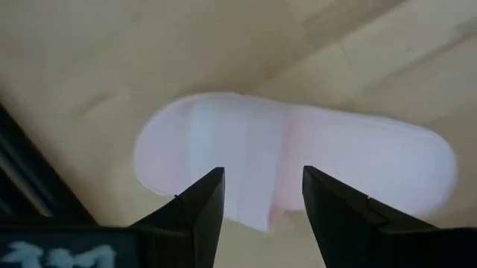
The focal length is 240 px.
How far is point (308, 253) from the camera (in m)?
0.25
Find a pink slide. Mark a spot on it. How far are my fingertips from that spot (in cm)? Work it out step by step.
Where the fingertips would meet: pixel (262, 177), depth ≈ 10.9 cm
Pink slide: pixel (341, 138), depth ≈ 20.5 cm
Ahead = object depth - fingertip depth = 20.5 - 10.9 = 9.6 cm
Right of the fingertips ≈ 7.6 cm
Down from the fingertips ≈ -1.6 cm
Straight-line distance = sqrt(ahead^2 + right^2 + down^2) = sqrt(9.6^2 + 7.6^2 + (-1.6)^2) = 12.3 cm
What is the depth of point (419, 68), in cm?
19.1
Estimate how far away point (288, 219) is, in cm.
24.0
